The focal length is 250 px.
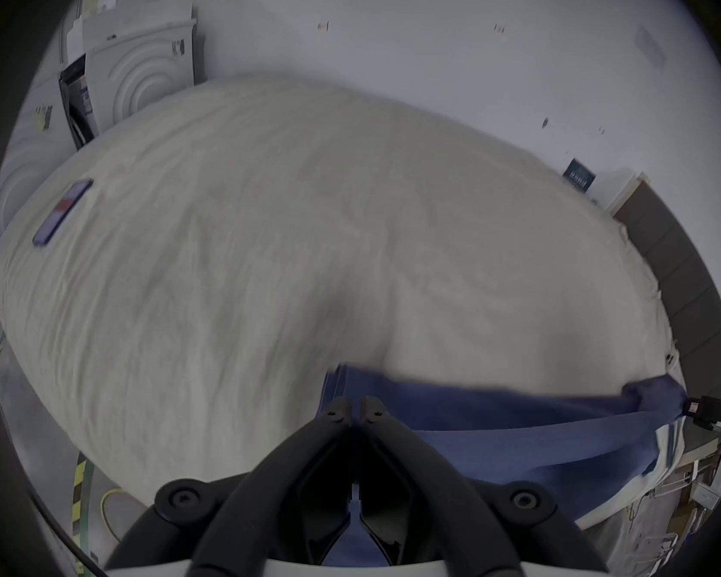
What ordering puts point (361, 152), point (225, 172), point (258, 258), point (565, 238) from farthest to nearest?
point (565, 238)
point (361, 152)
point (225, 172)
point (258, 258)

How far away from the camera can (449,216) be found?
0.326 meters

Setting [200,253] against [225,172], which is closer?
[200,253]

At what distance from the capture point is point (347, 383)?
0.182m

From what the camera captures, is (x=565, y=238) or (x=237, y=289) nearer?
(x=237, y=289)

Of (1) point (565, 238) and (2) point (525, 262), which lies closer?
(2) point (525, 262)

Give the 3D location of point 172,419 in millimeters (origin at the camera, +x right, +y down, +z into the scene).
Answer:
(-145, 101, 134)

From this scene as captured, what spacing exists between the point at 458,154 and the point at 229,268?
1.741 feet

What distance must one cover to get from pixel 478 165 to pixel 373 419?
1.899 feet

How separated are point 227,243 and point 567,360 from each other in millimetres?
443

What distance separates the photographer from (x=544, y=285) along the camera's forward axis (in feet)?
0.993

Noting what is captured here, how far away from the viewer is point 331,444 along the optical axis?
7.3cm

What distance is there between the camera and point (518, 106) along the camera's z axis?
26.06 inches

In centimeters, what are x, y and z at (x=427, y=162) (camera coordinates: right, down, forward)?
(12.7, -23.6, 41.0)

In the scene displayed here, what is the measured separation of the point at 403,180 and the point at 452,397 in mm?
304

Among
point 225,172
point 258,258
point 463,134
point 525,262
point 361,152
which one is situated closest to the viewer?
point 258,258

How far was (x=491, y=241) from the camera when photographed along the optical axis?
1.053 feet

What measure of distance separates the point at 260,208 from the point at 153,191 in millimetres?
183

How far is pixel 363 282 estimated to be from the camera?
23.6 centimetres

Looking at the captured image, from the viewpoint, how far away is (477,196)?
385 mm

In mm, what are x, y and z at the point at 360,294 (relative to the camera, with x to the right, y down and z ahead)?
(0, 6, 229)

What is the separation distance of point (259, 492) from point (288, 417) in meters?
0.126

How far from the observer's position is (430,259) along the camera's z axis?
0.272 meters
